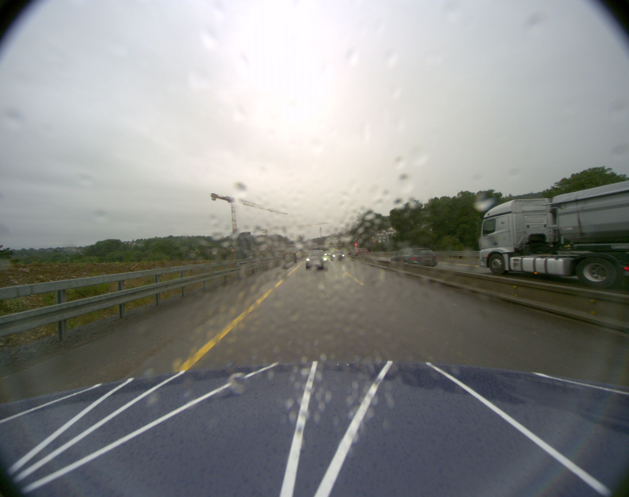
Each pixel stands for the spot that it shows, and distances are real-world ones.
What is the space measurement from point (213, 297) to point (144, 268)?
37.4 feet

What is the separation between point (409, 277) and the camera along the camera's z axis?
11565 millimetres

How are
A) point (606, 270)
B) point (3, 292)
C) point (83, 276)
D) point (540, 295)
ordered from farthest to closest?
point (83, 276) > point (3, 292) > point (606, 270) > point (540, 295)

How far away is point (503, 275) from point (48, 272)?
22427 mm

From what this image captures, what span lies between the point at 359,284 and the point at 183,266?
18016 millimetres

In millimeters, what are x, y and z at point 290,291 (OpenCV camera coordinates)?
(-1010, 1649, 8963)

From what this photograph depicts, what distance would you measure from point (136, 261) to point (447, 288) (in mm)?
20279

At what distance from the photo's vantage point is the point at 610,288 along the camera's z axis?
677 cm

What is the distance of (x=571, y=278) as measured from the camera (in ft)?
25.7

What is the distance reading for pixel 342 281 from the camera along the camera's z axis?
1110 cm

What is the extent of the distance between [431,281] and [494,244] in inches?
198

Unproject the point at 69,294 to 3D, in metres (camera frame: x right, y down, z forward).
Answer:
(-4.91, 0.87, 4.40)

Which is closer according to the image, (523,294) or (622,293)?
(523,294)

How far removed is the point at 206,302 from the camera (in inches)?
299

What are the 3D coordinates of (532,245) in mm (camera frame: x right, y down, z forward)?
(9175, -212, 9364)

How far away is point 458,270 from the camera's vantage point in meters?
14.2

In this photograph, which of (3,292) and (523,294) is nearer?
(523,294)

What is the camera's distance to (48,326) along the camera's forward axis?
12.7 feet

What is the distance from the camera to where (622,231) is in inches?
258

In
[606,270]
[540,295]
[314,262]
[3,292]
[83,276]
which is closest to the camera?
[540,295]

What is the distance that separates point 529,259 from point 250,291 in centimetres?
1207

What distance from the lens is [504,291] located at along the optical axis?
19.2ft

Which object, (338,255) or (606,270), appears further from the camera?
(338,255)
